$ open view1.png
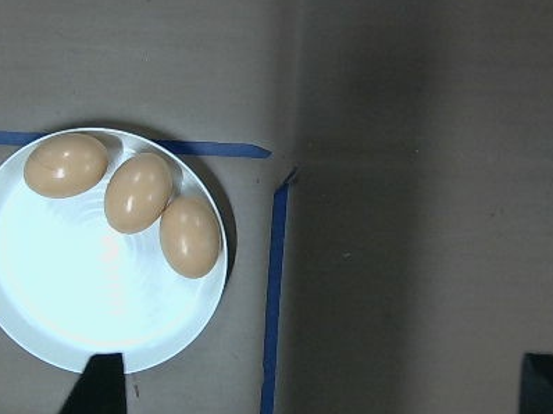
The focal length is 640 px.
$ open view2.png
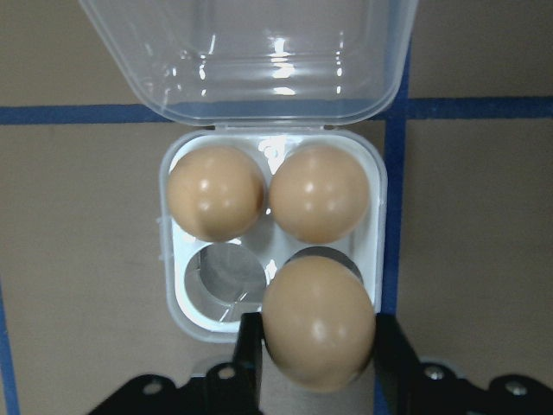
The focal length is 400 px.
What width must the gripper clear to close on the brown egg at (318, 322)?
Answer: 4.0 cm.
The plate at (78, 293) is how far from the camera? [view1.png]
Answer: 47.3 cm.
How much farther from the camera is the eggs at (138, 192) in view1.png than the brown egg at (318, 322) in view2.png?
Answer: 28.9 cm.
